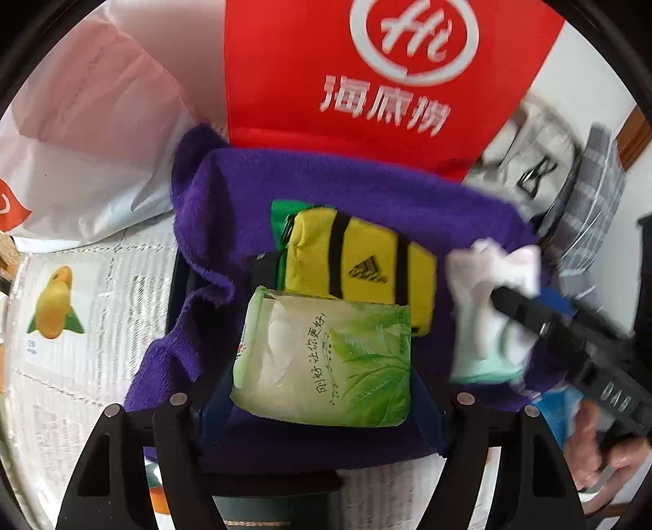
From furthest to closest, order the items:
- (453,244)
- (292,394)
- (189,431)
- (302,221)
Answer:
1. (453,244)
2. (302,221)
3. (292,394)
4. (189,431)

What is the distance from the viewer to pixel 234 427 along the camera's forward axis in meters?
0.119

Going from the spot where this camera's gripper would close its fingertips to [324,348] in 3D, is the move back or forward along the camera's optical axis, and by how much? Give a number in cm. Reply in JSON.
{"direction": "back", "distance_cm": 3.5}

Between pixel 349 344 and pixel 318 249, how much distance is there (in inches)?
2.50

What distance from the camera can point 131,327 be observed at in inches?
5.29

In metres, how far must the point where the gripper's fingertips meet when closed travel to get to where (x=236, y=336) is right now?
0.052

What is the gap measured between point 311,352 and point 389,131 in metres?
0.166

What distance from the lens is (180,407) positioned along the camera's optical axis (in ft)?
0.219

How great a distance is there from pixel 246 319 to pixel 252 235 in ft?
0.293

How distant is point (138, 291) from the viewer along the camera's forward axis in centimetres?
14.5

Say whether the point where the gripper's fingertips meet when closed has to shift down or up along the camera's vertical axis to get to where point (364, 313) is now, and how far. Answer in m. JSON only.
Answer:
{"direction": "up", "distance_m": 0.022}

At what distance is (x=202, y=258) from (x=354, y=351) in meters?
0.100

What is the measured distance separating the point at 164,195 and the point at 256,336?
137 millimetres

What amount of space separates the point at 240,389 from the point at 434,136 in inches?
8.42

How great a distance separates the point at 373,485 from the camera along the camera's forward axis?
12.6cm

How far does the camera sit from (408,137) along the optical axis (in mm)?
165

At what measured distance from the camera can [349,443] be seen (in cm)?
11.0

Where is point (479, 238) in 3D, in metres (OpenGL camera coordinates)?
(0.166, 0.047, -0.223)

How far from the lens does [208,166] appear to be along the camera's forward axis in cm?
15.3

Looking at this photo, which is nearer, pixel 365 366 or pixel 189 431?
pixel 189 431

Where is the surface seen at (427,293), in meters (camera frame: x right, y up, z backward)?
(0.072, -0.007, -0.160)

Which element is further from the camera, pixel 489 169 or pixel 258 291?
pixel 489 169

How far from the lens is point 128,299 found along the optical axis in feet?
0.461

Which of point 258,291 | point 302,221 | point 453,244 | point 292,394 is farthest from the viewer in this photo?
point 453,244

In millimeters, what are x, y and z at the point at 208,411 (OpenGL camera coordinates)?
(-38, -43, -70)

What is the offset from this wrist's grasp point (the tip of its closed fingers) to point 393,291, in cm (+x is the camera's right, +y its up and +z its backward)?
(4.6, 3.0, -2.6)
